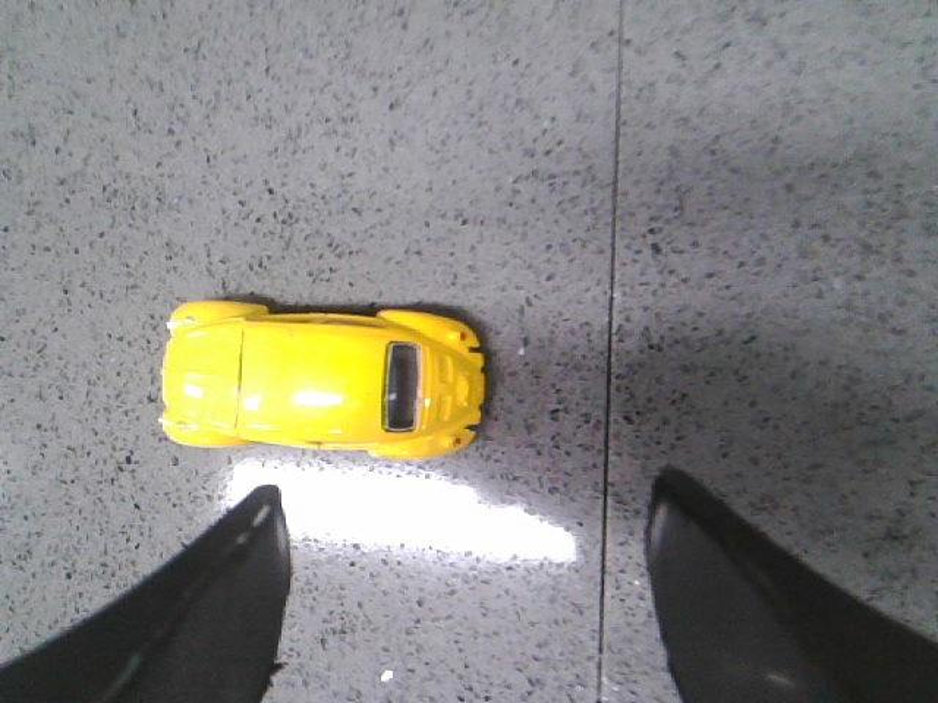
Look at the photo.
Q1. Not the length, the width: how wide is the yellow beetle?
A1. 4.1 cm

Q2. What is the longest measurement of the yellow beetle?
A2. 10.3 cm

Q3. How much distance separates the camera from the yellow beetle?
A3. 20.8 cm

